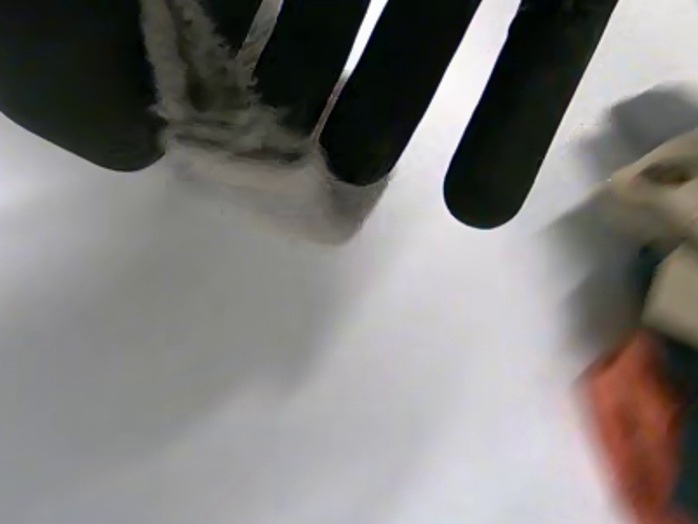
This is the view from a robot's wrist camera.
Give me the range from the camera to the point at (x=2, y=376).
The point at (x=2, y=376) sits about 18.9 centimeters away.
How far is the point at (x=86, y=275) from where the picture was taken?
I'd estimate 20.2 centimeters.
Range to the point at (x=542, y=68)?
Roughly 11.8 centimeters from the viewpoint.
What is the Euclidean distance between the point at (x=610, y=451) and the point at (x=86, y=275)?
Around 20.8 centimeters.
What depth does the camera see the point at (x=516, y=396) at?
It's roughly 27.6 centimeters from the lens.
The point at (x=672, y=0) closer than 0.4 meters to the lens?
no
